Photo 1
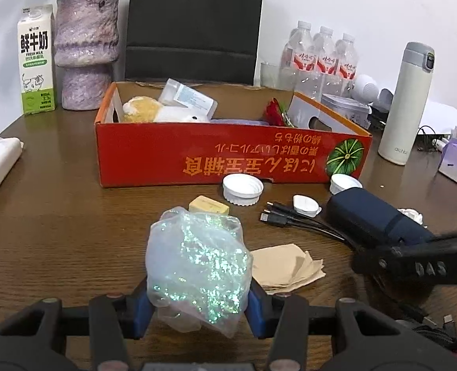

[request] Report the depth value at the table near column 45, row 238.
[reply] 210 millimetres
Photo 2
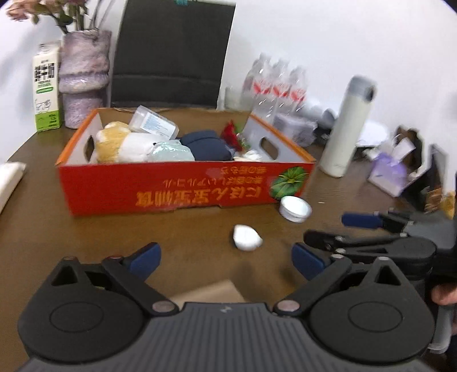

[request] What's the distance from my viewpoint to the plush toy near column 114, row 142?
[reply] 276 millimetres
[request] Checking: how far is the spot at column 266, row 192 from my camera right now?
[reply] 285 millimetres
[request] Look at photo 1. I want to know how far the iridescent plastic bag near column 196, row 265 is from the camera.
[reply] 121 millimetres
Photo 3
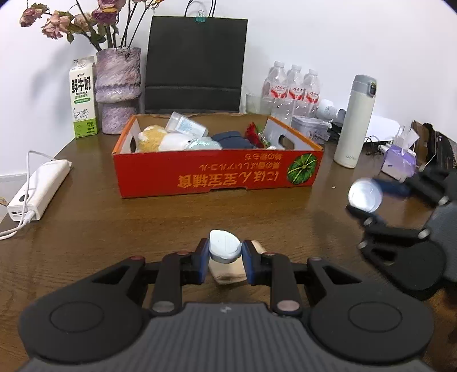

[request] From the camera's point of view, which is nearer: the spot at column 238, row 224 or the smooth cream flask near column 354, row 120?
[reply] The spot at column 238, row 224
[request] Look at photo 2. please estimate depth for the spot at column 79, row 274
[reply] 68 millimetres
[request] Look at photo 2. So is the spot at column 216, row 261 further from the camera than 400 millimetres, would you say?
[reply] No
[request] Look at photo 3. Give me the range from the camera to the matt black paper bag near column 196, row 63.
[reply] 466 millimetres
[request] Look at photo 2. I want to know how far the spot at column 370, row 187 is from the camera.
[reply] 445 millimetres
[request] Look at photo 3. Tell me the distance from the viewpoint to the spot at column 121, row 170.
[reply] 256 millimetres
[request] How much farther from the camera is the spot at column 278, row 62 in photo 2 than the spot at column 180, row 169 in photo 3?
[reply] 267 millimetres
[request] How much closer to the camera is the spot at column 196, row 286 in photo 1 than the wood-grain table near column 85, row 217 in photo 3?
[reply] 125 millimetres
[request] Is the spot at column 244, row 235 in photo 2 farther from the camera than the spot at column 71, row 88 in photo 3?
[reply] No
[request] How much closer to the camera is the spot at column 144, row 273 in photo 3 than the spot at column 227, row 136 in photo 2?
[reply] 327 millimetres
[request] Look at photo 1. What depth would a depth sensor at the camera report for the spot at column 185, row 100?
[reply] 412 millimetres
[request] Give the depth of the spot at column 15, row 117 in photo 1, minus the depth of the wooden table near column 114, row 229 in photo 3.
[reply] 337 millimetres
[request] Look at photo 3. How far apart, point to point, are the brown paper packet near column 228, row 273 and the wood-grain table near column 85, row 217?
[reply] 203 millimetres
